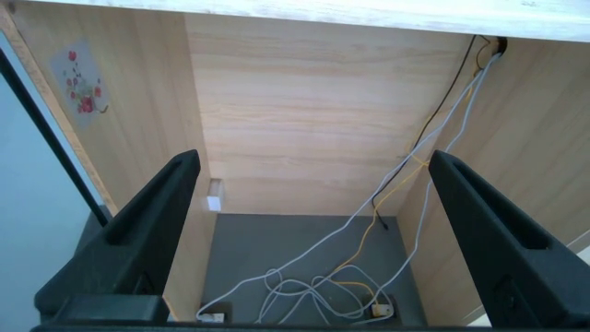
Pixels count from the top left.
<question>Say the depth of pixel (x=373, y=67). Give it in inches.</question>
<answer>31.2 in</answer>
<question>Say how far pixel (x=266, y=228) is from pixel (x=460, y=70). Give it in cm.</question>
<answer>79.2 cm</answer>
